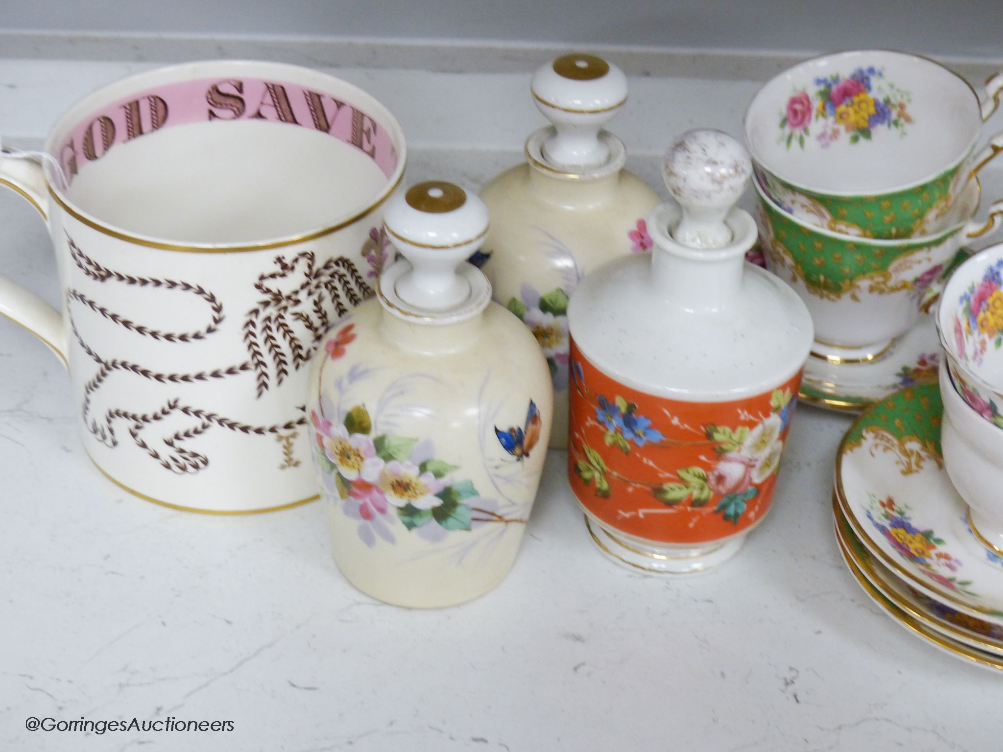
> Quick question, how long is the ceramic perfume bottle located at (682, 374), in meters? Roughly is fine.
0.12 m
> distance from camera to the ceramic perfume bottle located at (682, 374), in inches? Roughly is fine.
18 in
